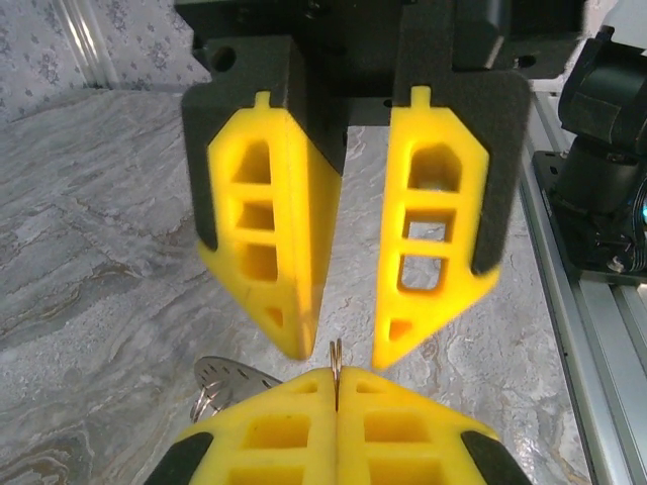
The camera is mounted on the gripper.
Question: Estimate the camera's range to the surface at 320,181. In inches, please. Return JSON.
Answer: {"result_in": 4.3}

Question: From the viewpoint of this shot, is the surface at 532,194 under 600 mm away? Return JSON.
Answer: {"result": true}

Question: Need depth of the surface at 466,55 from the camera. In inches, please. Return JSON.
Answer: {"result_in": 2.9}

